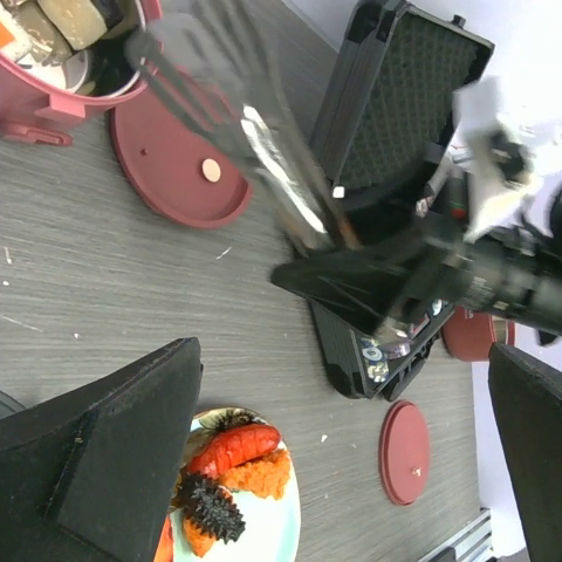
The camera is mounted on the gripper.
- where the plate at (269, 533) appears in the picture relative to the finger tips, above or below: Below.
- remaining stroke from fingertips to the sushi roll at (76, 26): 10.7in.
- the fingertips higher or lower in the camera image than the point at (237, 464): Higher.
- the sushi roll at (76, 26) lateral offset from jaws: Left: 7.3in.
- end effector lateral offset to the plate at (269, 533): Left: 2.8in.
